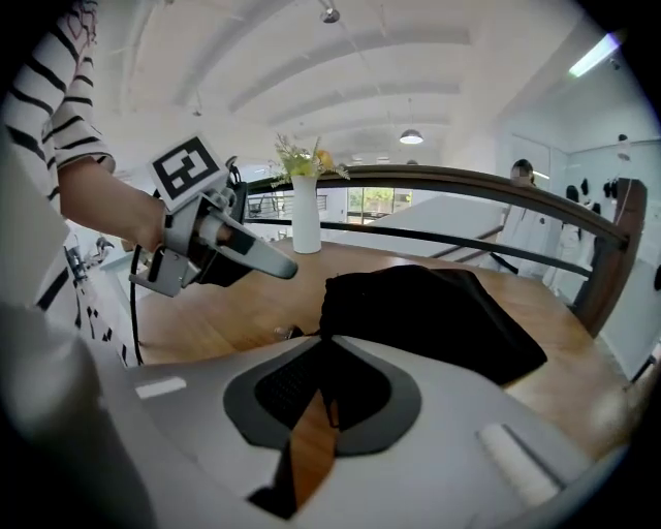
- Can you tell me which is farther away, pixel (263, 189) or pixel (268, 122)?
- pixel (268, 122)
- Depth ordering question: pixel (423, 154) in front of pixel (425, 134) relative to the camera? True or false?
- false
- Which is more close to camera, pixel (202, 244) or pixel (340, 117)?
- pixel (202, 244)
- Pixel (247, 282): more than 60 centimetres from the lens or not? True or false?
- false
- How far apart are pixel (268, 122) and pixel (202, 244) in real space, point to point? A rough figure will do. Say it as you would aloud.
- five hundred eighty centimetres
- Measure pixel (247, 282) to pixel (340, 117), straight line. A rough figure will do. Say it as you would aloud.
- five hundred eighteen centimetres
